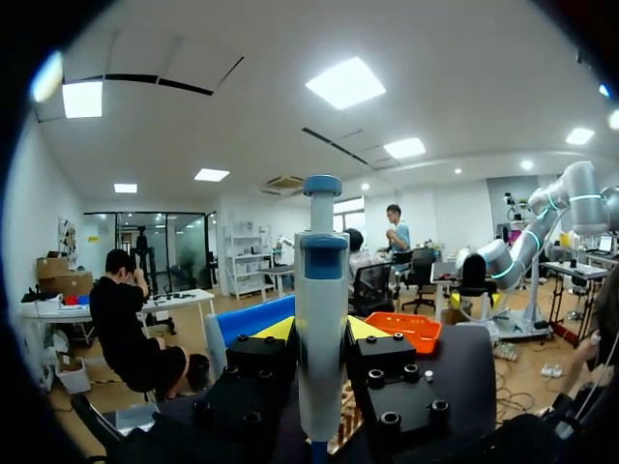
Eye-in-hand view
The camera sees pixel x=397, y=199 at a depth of 534 cm.
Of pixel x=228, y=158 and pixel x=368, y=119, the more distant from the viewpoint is pixel x=228, y=158.
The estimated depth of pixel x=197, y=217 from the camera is 537 cm.
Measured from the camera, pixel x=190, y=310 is 331 cm away.
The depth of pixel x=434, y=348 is 58 cm.
